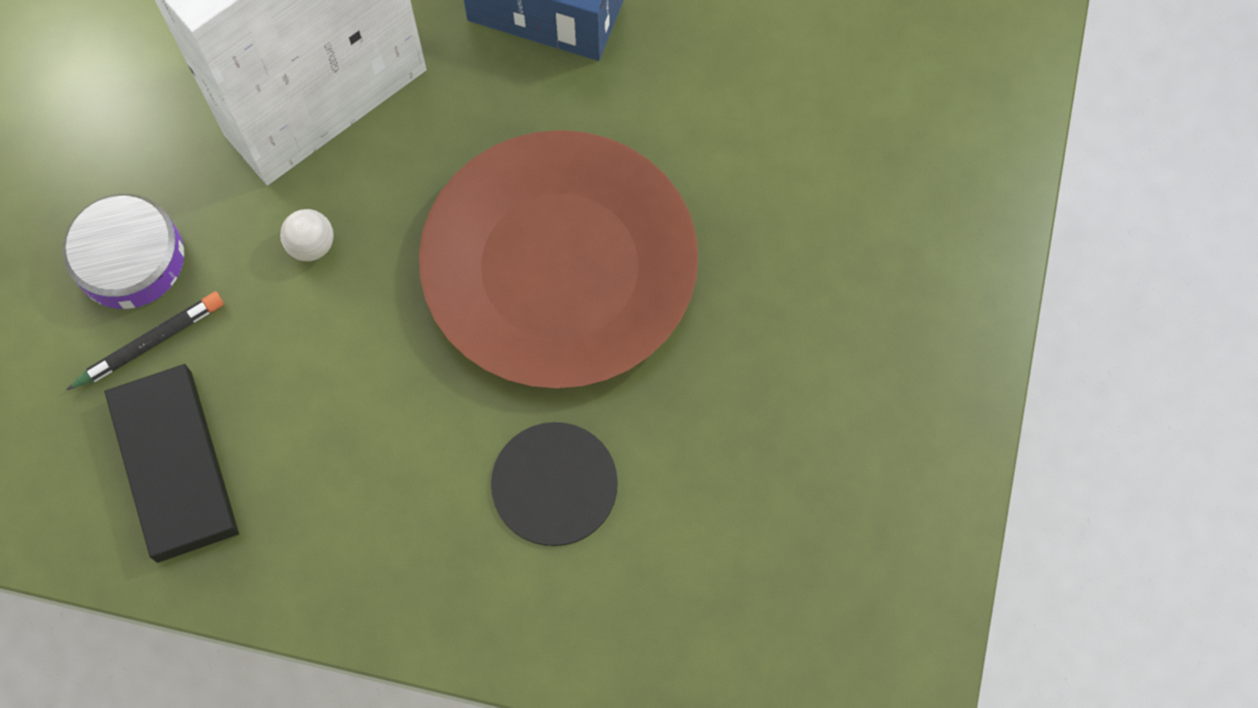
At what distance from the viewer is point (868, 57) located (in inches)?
51.51

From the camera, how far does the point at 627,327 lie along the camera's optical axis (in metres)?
1.220

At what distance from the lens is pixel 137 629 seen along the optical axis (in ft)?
6.484

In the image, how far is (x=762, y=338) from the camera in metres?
1.228

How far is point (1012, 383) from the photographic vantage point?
47.88 inches

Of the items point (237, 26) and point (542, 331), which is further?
point (542, 331)

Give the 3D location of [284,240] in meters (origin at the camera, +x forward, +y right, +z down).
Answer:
(1.221, -0.262, -0.086)

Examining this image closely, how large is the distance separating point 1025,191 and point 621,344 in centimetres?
34.7

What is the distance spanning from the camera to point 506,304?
123.2 centimetres

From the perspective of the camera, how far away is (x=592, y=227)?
125.3 cm

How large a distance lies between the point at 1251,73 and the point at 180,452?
1.665m

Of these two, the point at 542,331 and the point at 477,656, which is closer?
the point at 477,656

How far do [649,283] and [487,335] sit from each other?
0.131 metres

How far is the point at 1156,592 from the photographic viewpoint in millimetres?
1995

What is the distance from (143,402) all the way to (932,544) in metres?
0.591

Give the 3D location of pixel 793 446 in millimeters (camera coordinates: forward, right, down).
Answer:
(1199, 123, 69)

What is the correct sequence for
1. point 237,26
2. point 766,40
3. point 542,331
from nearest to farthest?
point 237,26
point 542,331
point 766,40

